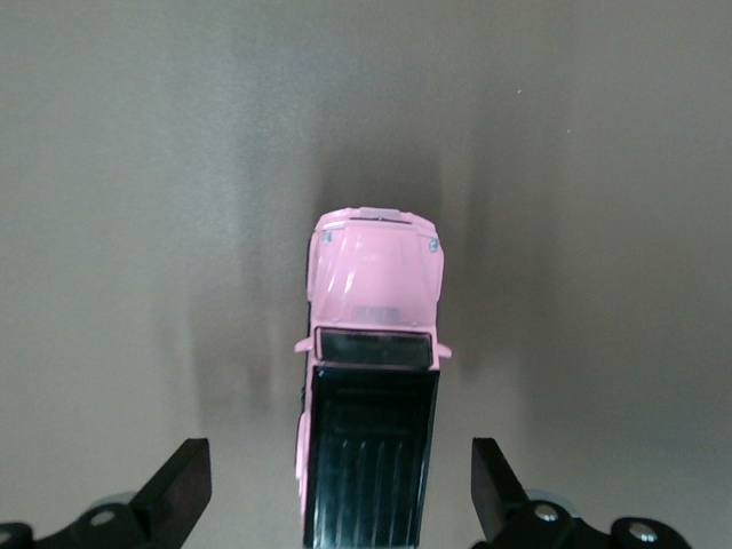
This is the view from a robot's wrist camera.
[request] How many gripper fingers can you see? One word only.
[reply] Two
[request] How far would my fingertips travel in a straight line to get to the black roof at (x=368, y=389)? Report lengths in centimeters. Return JSON.
[reply] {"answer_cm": 4}
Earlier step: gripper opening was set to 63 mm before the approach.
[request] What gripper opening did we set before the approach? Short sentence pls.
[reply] The gripper opening was set to 63 mm.
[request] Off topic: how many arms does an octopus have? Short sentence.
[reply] An octopus has eight arms.
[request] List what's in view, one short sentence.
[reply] A pink toy car with a black roof and two black gripper fingers are in view over a plain grey surface.
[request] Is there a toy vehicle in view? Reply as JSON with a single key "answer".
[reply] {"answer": "yes"}
